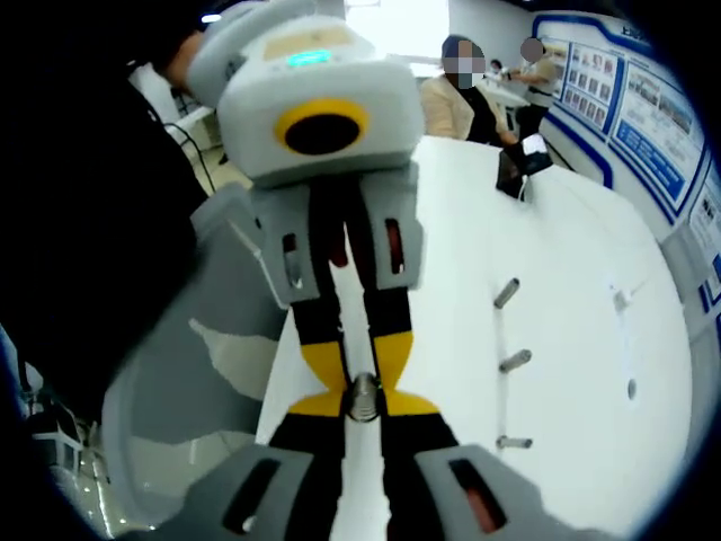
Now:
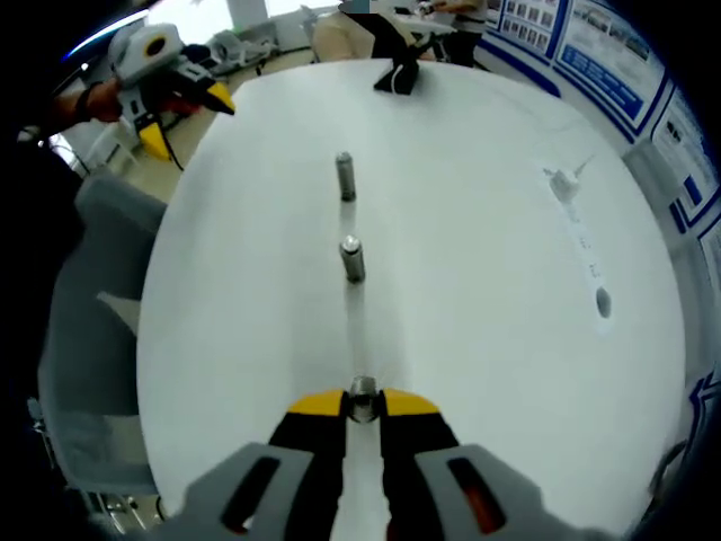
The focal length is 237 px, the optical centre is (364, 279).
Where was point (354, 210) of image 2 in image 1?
[502, 316]
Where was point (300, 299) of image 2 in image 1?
[468, 381]
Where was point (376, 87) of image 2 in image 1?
[498, 187]
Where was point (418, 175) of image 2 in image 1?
[539, 291]
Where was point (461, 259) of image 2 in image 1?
[560, 360]
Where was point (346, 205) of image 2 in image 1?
[497, 311]
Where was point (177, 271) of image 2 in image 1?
hidden
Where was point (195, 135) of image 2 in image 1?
hidden
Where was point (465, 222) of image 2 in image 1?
[564, 333]
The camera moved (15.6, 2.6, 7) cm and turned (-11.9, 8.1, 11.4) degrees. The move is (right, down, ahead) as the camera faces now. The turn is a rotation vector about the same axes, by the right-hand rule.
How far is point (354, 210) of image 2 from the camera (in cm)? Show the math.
In image 1: (502, 316)
Lens distortion: too large to triangulate
Depth ≈ 23.3 cm
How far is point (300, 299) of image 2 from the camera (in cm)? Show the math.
In image 1: (468, 381)
Lens distortion: too large to triangulate
Depth ≈ 20.1 cm
